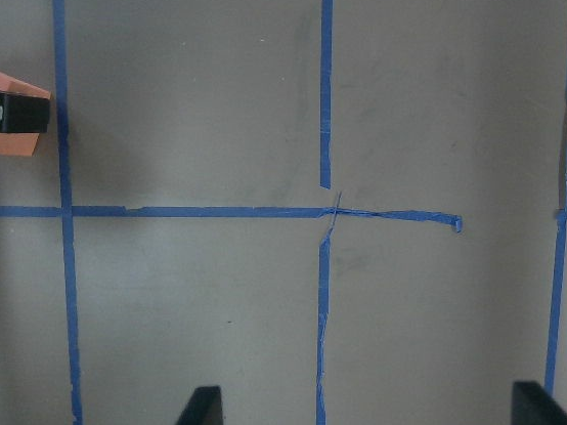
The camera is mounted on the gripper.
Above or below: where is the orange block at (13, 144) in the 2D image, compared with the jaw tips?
In the 2D image, the orange block at (13, 144) is above the jaw tips.
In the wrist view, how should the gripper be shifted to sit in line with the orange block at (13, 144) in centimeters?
Translate 28.6 centimetres to the left and 10.0 centimetres up.
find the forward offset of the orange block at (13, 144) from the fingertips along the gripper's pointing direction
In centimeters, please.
Around 25.6 centimetres to go.
